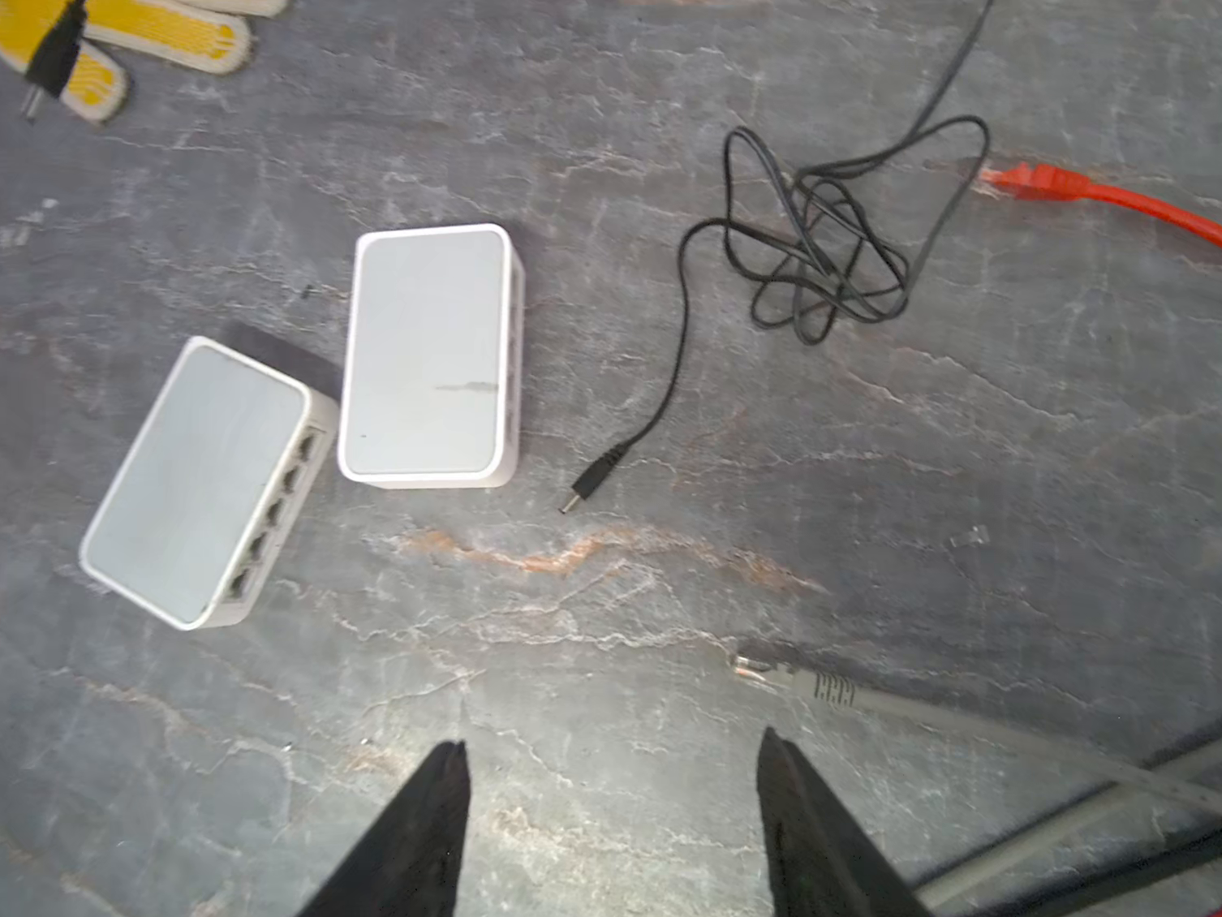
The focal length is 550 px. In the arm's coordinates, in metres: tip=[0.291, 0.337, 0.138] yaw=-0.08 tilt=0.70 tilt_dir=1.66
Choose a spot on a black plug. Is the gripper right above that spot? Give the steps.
Black plug: pixel (596, 473)
Spot straight below the gripper: (649, 668)
Error right in the picture ≈ -0.021 m
Error up in the picture ≈ 0.073 m
Picture right, in the arm's axes = (cos(yaw), sin(yaw)) = (cos(-0.08), sin(-0.08)) = (0.997, -0.080)
Picture up, in the arm's axes = (-sin(yaw), cos(yaw)) = (0.080, 0.997)
Move = error right * picture right + error up * picture up = -0.021 * (0.997, -0.080) + 0.073 * (0.080, 0.997) = (-0.015, 0.074) m
New position = tip + move = (0.291, 0.337) + (-0.015, 0.074) = (0.276, 0.411) m
Distance to move = sqrt((-0.015)^2 + 0.074^2) = 0.076 m
Lined up (within 0.02 m)? 0.076 >= 0.02, so no
